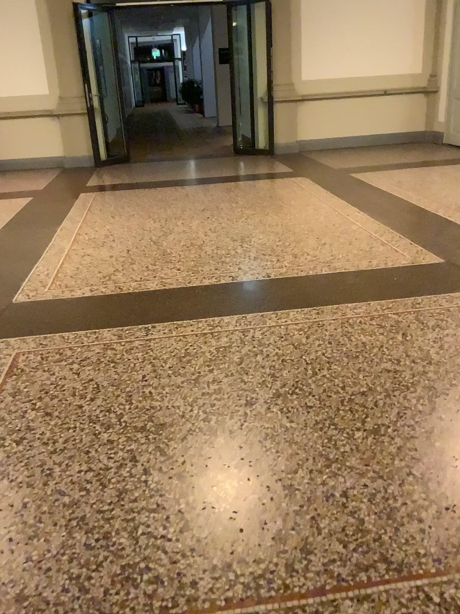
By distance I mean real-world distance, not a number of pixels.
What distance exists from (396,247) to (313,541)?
9.37ft

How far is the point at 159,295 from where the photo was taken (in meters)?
3.36

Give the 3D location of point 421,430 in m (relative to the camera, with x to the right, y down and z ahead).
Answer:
(0.67, 0.43, 2.00)

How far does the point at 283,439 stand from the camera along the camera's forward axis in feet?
6.58

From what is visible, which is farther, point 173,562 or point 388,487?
point 388,487

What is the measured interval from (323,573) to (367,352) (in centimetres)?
127

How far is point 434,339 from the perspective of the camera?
2.65m

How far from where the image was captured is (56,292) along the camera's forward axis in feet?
11.6

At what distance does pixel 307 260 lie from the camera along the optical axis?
3849 millimetres

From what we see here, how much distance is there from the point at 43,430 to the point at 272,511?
944mm

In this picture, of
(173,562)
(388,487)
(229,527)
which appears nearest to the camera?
(173,562)

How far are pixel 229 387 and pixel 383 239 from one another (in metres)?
2.36

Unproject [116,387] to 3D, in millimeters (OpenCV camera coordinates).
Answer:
(-477, 338, 2412)

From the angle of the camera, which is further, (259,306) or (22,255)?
(22,255)

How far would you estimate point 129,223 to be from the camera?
4.88 m

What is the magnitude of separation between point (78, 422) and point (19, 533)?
56 centimetres

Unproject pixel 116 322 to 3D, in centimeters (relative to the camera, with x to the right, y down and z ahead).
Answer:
(-60, 8, 305)

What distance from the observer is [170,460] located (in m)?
1.93

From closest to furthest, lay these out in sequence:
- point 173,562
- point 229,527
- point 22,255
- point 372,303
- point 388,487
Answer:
point 173,562 → point 229,527 → point 388,487 → point 372,303 → point 22,255

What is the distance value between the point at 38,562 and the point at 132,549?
0.25 meters

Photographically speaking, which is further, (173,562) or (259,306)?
(259,306)

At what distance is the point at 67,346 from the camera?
2796mm

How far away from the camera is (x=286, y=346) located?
105 inches
